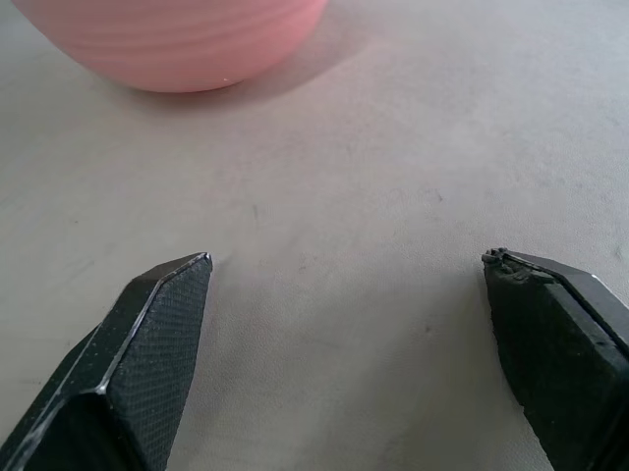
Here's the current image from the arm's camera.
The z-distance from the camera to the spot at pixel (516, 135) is 0.128 m.
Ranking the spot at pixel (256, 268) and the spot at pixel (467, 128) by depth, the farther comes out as the spot at pixel (467, 128).
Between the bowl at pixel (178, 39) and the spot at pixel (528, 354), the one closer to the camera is the spot at pixel (528, 354).
